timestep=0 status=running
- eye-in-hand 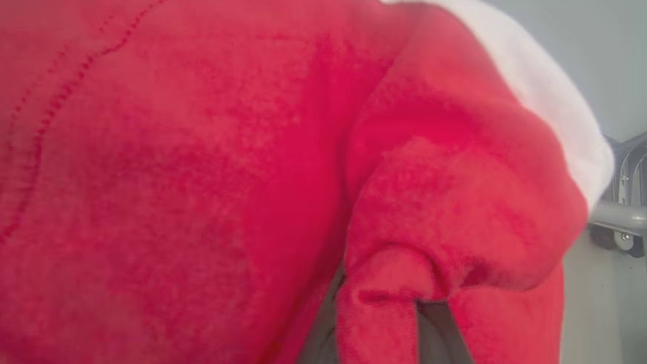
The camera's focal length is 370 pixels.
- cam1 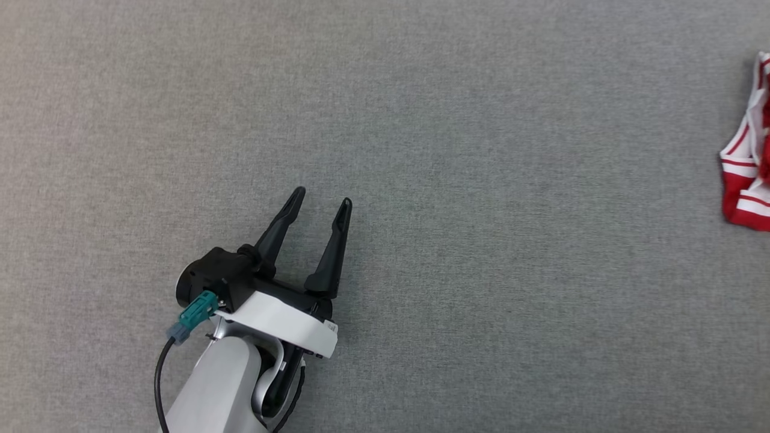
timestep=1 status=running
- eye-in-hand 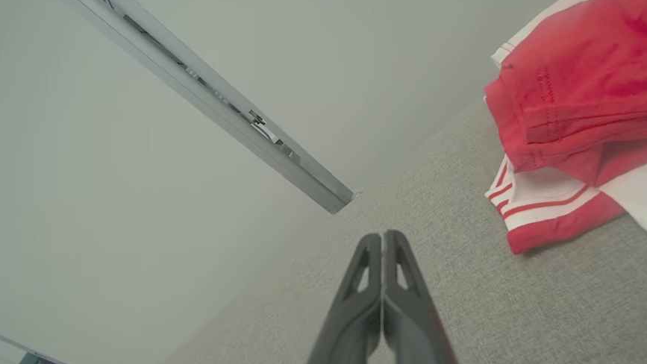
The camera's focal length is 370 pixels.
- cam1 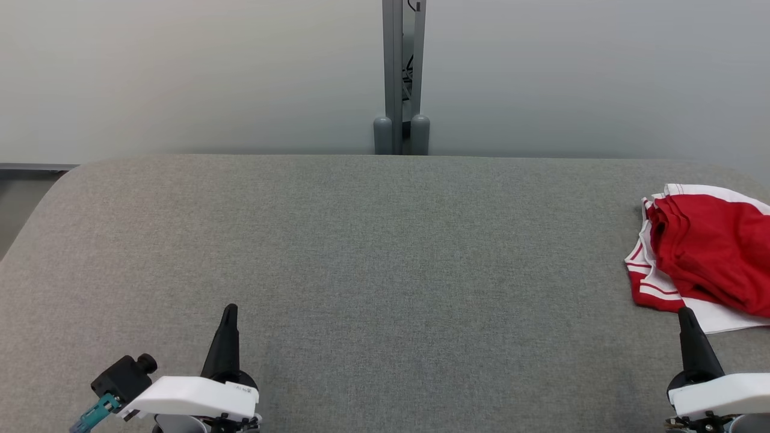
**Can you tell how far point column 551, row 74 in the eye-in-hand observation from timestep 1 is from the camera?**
In camera coordinates, point column 551, row 74 in the eye-in-hand observation from timestep 1 has a depth of 20.4 cm.

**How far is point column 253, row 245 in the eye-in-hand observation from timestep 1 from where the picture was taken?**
The depth of point column 253, row 245 in the eye-in-hand observation from timestep 1 is 85.3 cm.

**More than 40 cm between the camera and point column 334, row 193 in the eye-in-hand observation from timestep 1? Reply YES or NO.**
YES

